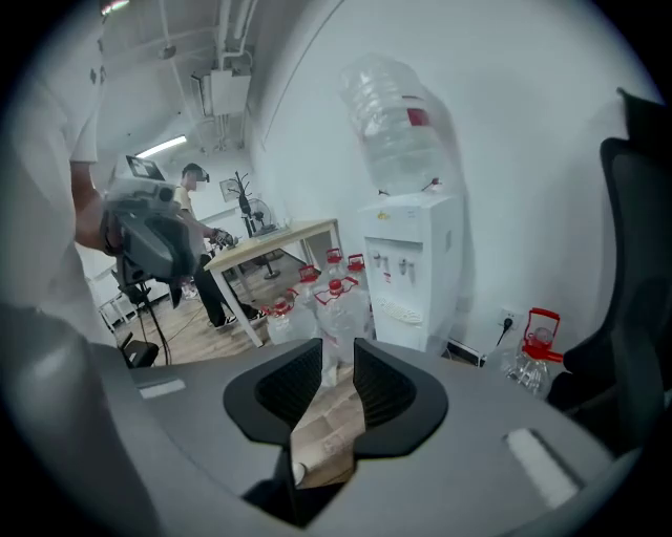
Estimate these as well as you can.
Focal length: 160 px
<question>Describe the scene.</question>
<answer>A white water dispenser with a large clear bottle on top stands against a white wall, with red-handled plastic jugs on the floor nearby. A wooden-topped table is to its left, where a person wearing something over their eyes is standing. Black gripper jaws are in the foreground, and another person holding a device is close by on the left.</answer>
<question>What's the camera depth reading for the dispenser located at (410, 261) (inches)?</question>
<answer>about 17.9 inches</answer>
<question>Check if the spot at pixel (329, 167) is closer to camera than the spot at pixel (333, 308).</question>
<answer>nope</answer>
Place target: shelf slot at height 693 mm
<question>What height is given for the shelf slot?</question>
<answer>The shelf slot's height is given as 693 mm.</answer>
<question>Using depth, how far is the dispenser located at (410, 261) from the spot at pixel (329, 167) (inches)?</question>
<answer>about 36.4 inches</answer>
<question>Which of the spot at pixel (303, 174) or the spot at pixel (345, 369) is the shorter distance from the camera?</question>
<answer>the spot at pixel (345, 369)</answer>
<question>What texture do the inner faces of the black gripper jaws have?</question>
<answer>Ridged, with parallel grooves</answer>
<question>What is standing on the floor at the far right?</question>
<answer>It is a black office chair, only partly in view.</answer>
